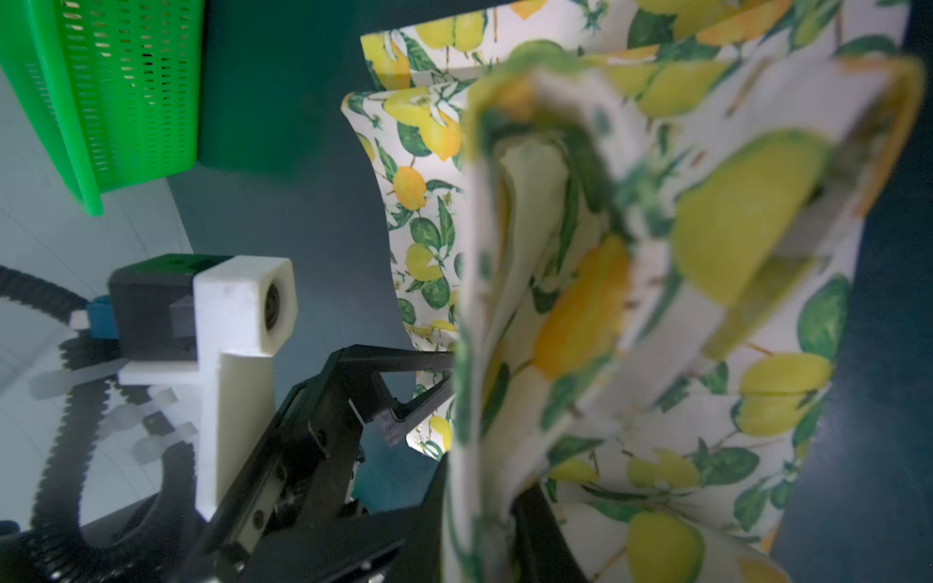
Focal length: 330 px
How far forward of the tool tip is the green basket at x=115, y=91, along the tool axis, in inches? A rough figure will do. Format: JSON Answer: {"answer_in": 10}
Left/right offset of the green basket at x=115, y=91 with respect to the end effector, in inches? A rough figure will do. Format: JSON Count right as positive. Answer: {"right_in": -11}
